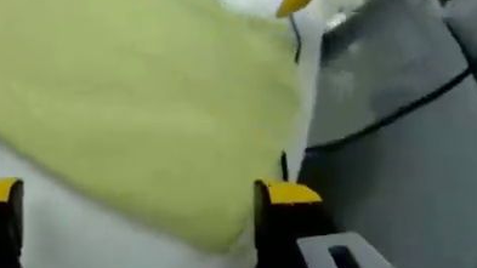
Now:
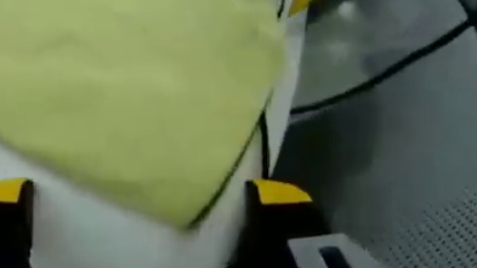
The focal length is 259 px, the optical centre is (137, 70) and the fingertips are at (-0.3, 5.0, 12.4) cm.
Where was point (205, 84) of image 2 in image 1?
[230, 126]
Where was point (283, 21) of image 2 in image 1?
[299, 65]
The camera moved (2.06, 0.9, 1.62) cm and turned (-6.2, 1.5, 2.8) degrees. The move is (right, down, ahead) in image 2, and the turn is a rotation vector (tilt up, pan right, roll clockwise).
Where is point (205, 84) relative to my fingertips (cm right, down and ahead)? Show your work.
Same point in image 1: (230, 126)
Lens distortion: too large to triangulate
Depth by eye ≈ 17.4 cm
Right of the camera = (x − centre x) × depth / focal length = (205 − 137) × 17.4 / 259 = 4.6 cm
Down from the camera = (y − centre y) × depth / focal length = (84 − 70) × 17.4 / 259 = 0.9 cm
From the fingertips = (right, down, depth) − fingertips = (4.6, 0.9, 17.4) − (-0.3, 5.0, 12.4) = (4.9, -4.1, 5.0) cm
Between the fingers? no
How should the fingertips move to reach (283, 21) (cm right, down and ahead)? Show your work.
Same point in image 1: (299, 65)
Lens distortion: too large to triangulate
Depth by eye ≈ 23.6 cm
Right of the camera ≈ 15.2 cm
Down from the camera ≈ -5.2 cm
From the fingertips = (right, down, depth) − fingertips = (15.2, -5.2, 23.6) − (-0.3, 5.0, 12.4) = (15.5, -10.2, 11.2) cm
Between the fingers? no
